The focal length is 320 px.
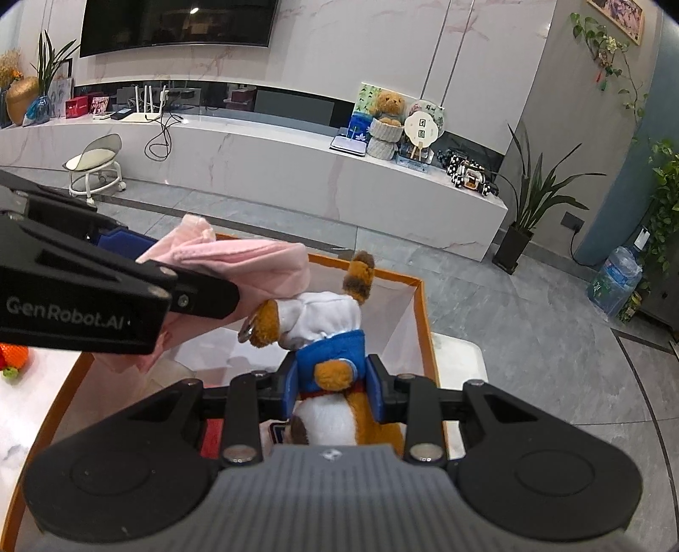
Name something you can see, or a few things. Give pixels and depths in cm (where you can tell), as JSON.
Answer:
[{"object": "plush toy", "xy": [329, 339], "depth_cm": 13.4}, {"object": "orange-rimmed box", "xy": [422, 314], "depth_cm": 23.7}, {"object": "orange toy", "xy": [13, 354]}, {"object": "garment", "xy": [238, 271], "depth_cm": 13.6}]

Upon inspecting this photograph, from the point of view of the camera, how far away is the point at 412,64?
3.719 ft

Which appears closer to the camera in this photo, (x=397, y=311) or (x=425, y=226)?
(x=397, y=311)

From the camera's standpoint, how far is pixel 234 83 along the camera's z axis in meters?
1.260

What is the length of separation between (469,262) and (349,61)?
1074 millimetres

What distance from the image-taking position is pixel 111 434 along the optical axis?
53 mm

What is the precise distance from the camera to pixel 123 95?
1264 millimetres

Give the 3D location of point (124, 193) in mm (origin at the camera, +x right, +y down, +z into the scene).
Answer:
(-993, -438, 1228)

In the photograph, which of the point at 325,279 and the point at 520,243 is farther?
the point at 520,243

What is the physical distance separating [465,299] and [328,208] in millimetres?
685

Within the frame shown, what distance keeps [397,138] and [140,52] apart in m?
1.460

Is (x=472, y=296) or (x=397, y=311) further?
(x=472, y=296)

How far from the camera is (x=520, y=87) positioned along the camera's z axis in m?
1.089

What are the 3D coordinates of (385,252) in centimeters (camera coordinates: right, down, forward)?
(20.9, -13.8, 129.0)

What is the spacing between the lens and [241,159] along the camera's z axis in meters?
1.248

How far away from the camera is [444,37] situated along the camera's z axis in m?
1.020

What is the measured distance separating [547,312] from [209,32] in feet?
6.613

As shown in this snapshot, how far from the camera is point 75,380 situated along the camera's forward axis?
124mm
